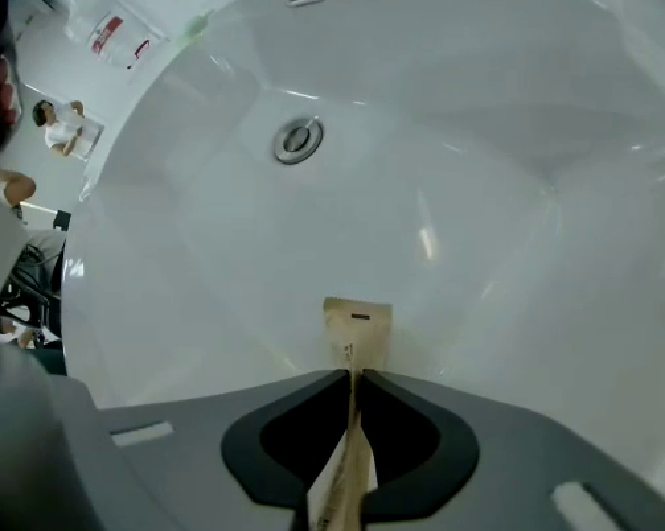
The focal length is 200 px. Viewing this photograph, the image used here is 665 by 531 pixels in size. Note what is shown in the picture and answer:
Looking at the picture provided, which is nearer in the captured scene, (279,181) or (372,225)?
(372,225)

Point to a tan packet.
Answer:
[356, 328]

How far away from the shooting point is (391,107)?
0.177m

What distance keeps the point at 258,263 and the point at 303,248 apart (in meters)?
0.051

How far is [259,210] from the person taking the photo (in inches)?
8.16

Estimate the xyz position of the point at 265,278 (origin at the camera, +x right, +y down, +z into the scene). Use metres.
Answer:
(-0.065, 0.012, 0.191)

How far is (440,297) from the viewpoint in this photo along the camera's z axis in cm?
13.6

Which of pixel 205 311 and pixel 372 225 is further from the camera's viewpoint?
pixel 205 311

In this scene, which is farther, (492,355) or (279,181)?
(279,181)

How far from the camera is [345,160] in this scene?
0.184 metres

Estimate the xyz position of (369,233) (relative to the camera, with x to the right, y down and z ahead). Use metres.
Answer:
(0.031, -0.027, 0.164)

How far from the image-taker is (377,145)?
17.6 centimetres

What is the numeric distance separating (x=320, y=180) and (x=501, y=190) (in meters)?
0.167

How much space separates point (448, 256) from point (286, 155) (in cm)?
19.7

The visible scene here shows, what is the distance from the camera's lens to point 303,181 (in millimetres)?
195

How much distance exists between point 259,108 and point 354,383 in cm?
34.2

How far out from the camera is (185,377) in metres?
0.215

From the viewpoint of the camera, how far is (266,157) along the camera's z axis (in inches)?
8.63
